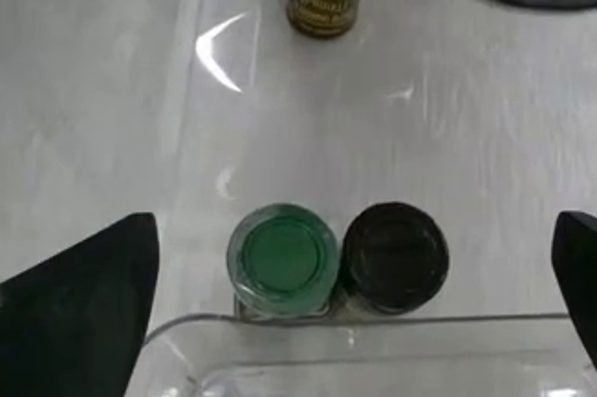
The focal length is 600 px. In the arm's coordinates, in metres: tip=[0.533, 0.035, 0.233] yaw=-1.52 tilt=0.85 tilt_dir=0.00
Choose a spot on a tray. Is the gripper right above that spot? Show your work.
Tray: at (370, 385)
Where the gripper would land: (306, 391)
Offset right in the picture: about 0.034 m
Offset up in the picture: about 0.004 m
Picture right, in the arm's axes = (cos(yaw), sin(yaw)) = (cos(-1.52), sin(-1.52)) = (0.051, -0.999)
Picture up, in the arm's axes = (-sin(yaw), cos(yaw)) = (0.999, 0.051)
Move = offset right * picture right + offset up * picture up = 0.034 * (0.051, -0.999) + 0.004 * (0.999, 0.051) = (0.006, -0.034) m
Goal = tip + move = (0.533, 0.035) + (0.006, -0.034) = (0.539, 0.001) m
Length of the move = sqrt(0.006^2 + (-0.034)^2) = 0.035 m
Lined up (within 0.02 m)? 0.035 >= 0.02, so no
